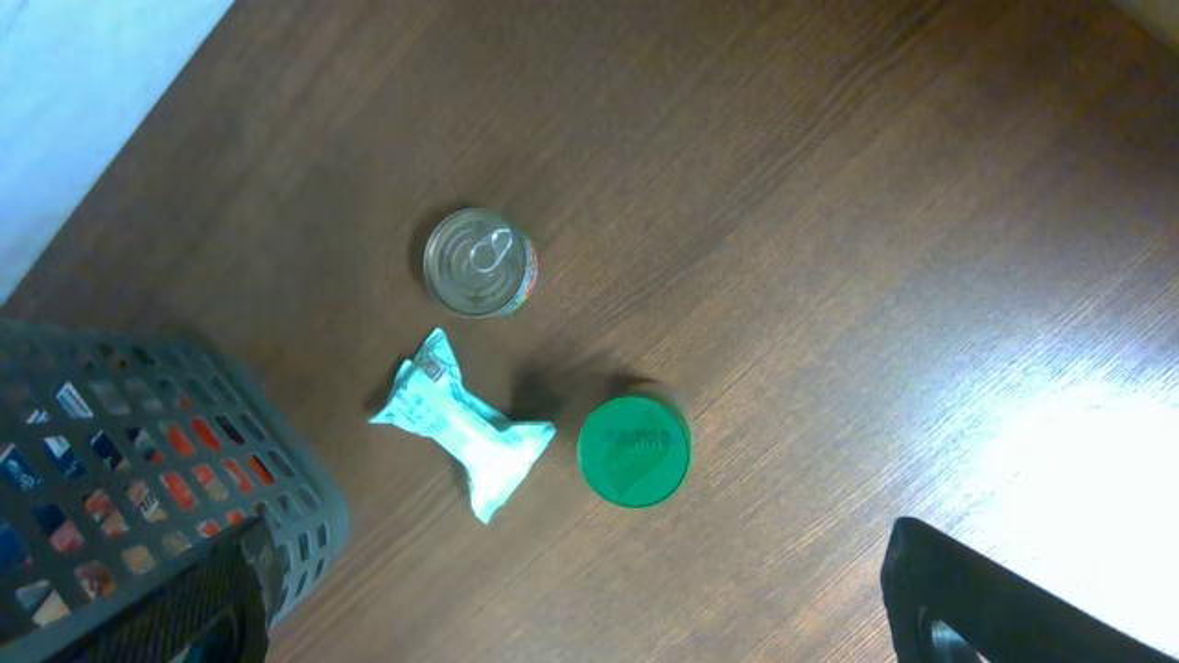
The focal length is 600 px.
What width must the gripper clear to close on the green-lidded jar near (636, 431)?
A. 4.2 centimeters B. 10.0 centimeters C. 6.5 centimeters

C

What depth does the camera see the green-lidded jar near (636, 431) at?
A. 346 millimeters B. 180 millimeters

A

